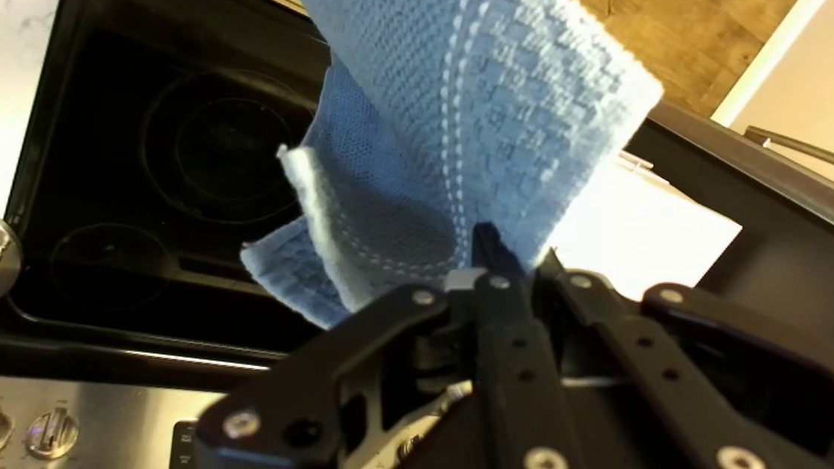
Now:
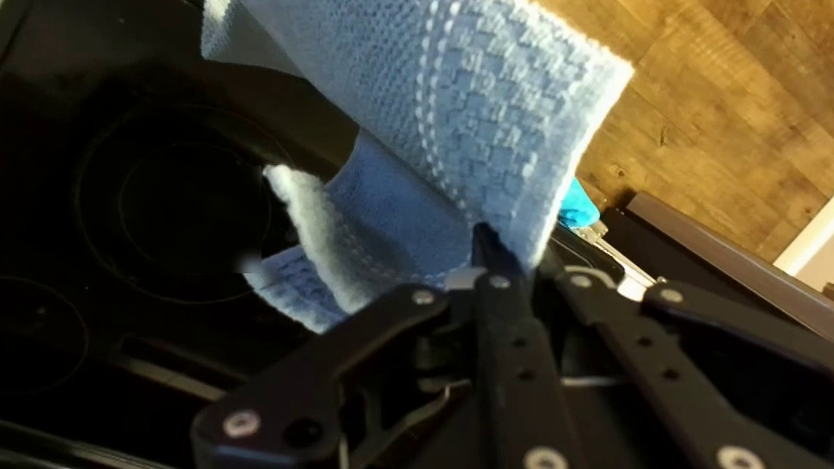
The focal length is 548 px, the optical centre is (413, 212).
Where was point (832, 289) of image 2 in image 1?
[752, 130]
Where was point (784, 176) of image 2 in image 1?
[722, 28]
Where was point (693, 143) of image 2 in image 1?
[638, 9]
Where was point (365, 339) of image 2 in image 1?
on the gripper
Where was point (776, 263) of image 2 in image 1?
[719, 108]
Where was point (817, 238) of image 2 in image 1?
[753, 81]
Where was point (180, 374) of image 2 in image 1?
[244, 277]
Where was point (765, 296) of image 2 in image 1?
[699, 144]
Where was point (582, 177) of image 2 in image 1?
hidden
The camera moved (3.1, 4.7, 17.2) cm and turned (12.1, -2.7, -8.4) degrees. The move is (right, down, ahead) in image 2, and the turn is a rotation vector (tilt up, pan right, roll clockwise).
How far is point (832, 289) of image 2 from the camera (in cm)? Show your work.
Same point in image 1: (752, 130)
Lens distortion: small
Without the rotation = (752, 130) rotated by (-12.1, 2.7, 8.4) degrees = (789, 299)
Shift in x = 789 − 832 = -43 px
Pixels from centre = 789 − 413 = 376 px
Depth = (focal length × move right − pixels from centre × move ahead) / shift = (548 × 3.1 − 376 × 17.2) / (-43) = (1698.8 − 6467.2) / (-43) = -4768.4 / (-43) = 110.9 cm
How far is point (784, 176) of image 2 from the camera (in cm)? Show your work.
Same point in image 1: (722, 28)
Lens distortion: small
Without the rotation = (722, 28) rotated by (-12.1, 2.7, 8.4) degrees = (759, 194)
Shift in x = 759 − 784 = -25 px
Pixels from centre = 759 − 413 = 346 px
Depth = (focal length × move right − pixels from centre × move ahead) / shift = (548 × 3.1 − 346 × 17.2) / (-25) = (1698.8 − 5951.2) / (-25) = -4252.4 / (-25) = 170.1 cm
